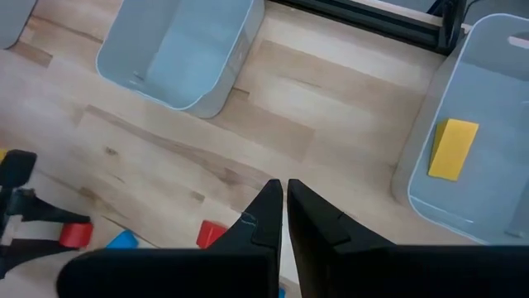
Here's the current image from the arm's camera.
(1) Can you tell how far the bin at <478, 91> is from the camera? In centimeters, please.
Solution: 30.2 centimeters
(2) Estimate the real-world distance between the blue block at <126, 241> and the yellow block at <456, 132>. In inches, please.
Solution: 15.9 inches
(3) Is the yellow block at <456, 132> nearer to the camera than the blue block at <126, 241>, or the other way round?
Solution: the yellow block
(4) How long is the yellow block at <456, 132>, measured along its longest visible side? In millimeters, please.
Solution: 65 millimeters
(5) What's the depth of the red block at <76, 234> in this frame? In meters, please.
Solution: 0.344 meters
